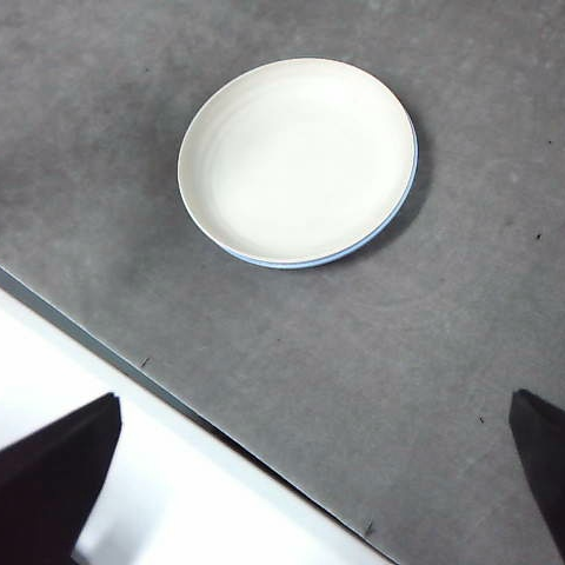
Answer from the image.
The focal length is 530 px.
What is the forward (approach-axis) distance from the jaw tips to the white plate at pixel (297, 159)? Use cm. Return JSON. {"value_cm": 37.7}
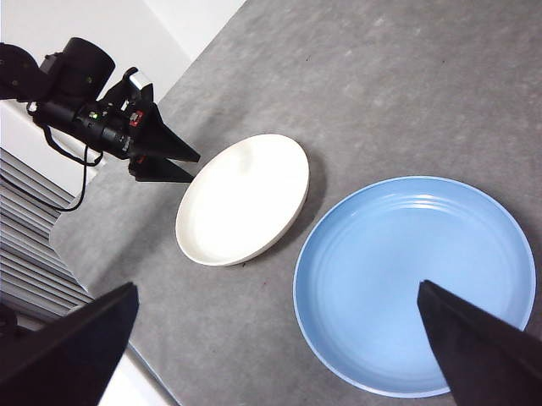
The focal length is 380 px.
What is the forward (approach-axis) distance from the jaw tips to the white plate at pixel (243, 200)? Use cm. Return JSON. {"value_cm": 36.7}
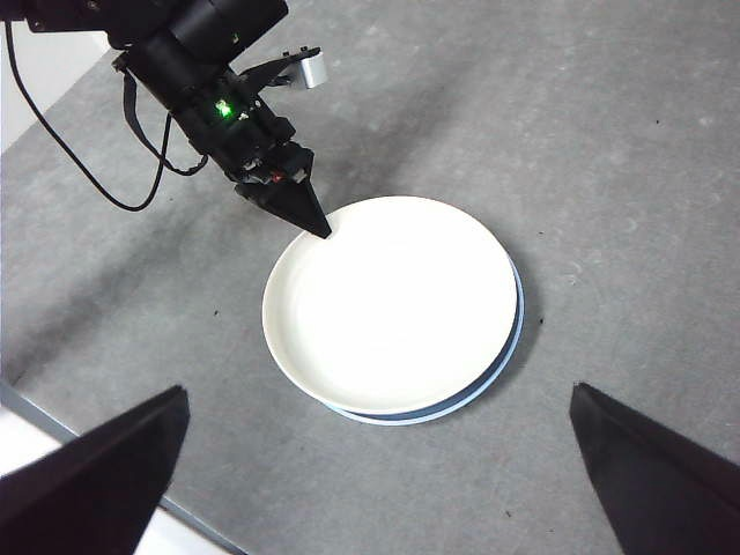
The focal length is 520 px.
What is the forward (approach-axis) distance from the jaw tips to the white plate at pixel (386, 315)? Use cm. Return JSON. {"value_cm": 29.6}
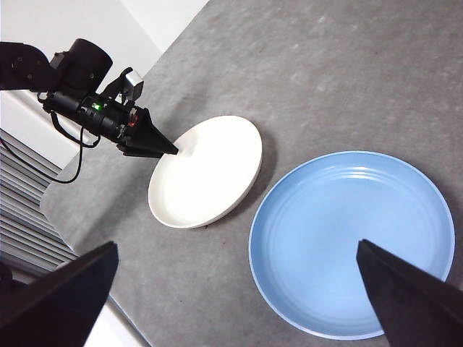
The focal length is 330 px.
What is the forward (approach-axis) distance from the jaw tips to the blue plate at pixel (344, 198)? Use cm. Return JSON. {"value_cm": 22.4}
